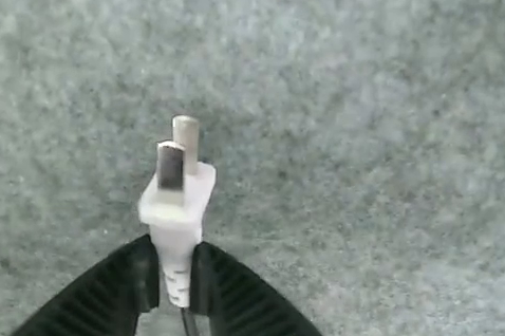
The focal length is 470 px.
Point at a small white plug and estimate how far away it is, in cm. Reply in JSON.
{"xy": [174, 201], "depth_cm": 11.6}
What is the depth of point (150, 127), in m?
0.124
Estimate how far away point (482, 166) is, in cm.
13.5
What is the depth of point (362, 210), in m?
0.139
